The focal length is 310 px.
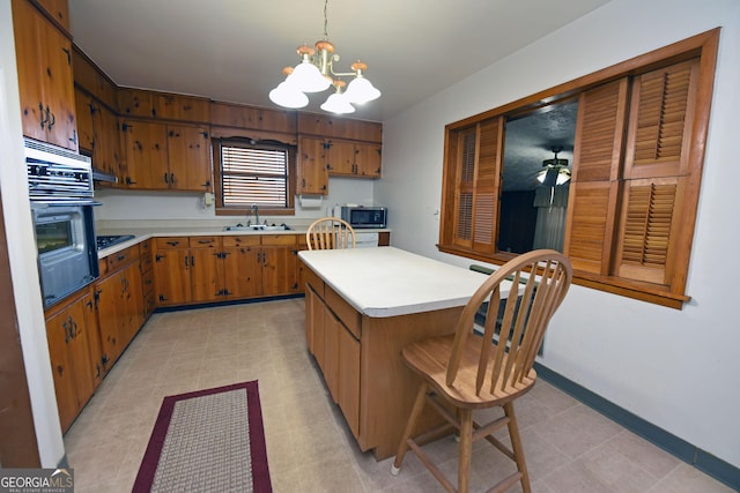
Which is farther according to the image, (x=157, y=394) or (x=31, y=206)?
(x=157, y=394)

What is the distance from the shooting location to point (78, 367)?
1.66 meters

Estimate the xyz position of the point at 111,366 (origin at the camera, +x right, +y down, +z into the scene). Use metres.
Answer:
(-1.84, 0.86, 2.18)

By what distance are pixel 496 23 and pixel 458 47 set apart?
0.36m

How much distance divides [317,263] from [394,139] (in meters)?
2.80

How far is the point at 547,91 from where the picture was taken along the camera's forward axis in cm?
213

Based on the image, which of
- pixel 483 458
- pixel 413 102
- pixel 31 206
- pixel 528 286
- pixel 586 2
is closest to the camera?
pixel 528 286

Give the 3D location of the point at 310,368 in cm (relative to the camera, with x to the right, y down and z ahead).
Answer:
(-44, 91, 227)

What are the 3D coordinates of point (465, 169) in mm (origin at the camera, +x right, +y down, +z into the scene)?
(955, -775, 3062)

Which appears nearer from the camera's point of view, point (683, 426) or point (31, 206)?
point (31, 206)

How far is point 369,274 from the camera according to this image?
5.32 feet

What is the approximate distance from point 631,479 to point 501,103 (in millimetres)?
2502

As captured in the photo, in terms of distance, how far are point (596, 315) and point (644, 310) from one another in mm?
263

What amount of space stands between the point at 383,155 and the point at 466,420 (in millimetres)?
3869

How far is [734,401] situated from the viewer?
137 centimetres

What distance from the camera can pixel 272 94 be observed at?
5.39 feet

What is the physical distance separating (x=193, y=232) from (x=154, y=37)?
1.81 m

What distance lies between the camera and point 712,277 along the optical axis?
1421 millimetres

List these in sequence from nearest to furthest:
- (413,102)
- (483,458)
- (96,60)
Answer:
1. (483,458)
2. (96,60)
3. (413,102)

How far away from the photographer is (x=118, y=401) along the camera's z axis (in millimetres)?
1860

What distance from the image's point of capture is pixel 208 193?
373 cm

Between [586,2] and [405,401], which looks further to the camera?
[586,2]

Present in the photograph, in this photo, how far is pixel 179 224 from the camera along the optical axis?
3.79 m
